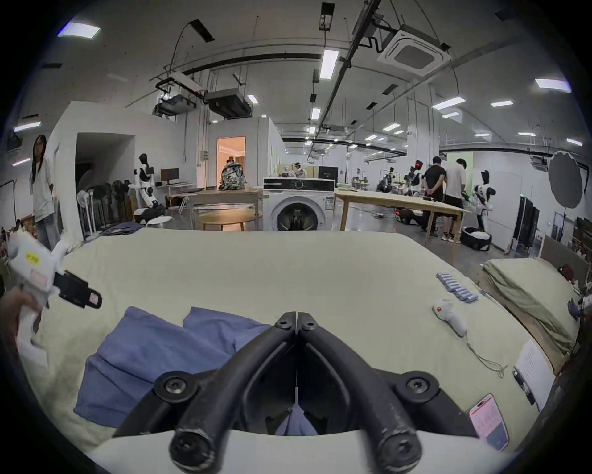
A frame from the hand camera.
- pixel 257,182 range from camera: 5.998 m
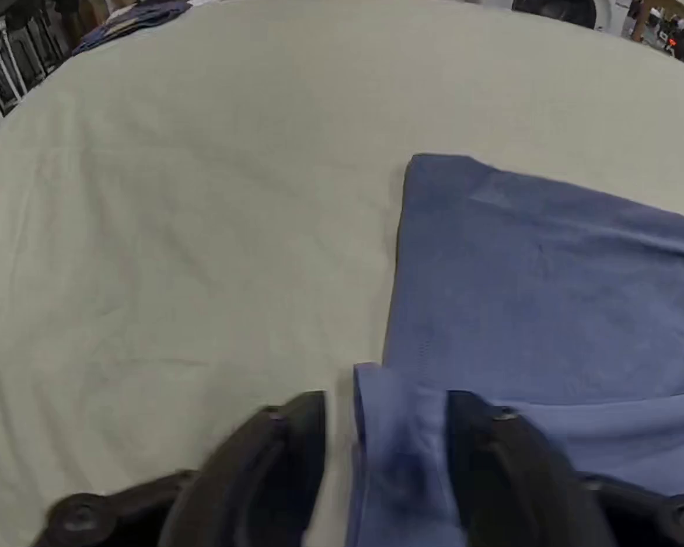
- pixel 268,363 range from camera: 0.167 m
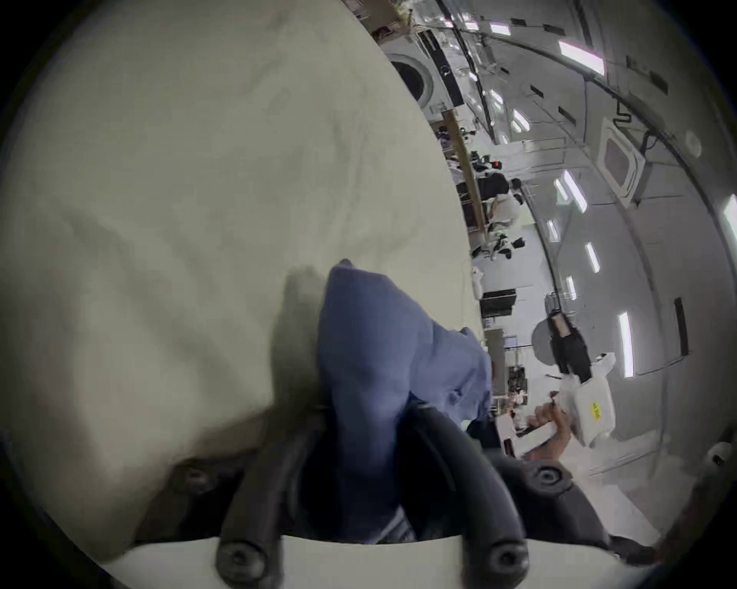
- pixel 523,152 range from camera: 4.432 m
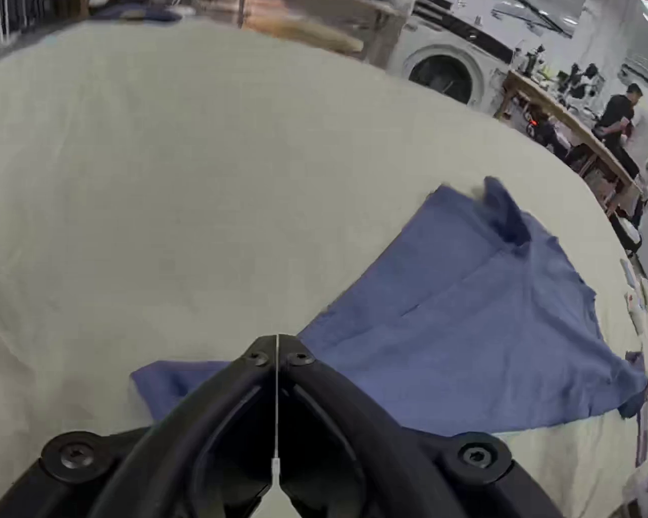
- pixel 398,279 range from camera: 0.271 m
